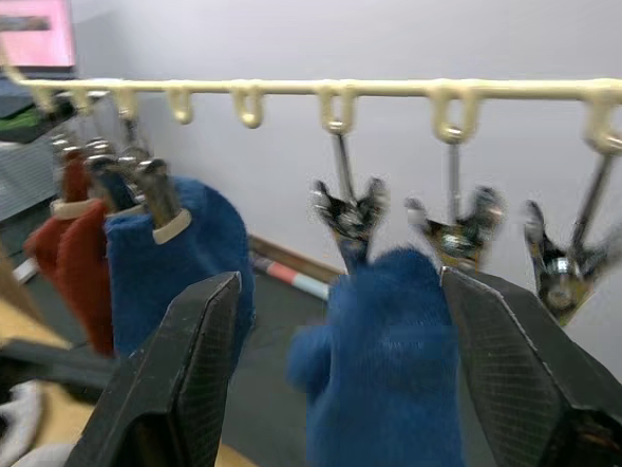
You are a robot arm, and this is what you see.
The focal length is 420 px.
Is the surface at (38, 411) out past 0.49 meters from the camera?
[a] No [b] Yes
[a]

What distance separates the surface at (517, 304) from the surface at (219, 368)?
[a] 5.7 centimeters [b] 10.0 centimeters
[a]

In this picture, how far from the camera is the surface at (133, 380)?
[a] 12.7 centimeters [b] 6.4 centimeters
[b]

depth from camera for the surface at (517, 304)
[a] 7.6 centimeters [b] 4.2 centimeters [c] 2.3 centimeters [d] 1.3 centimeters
[a]

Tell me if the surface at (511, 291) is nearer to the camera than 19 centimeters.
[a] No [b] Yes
[b]

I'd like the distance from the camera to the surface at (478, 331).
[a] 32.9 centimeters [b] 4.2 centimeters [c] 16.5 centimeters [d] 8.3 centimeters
[d]

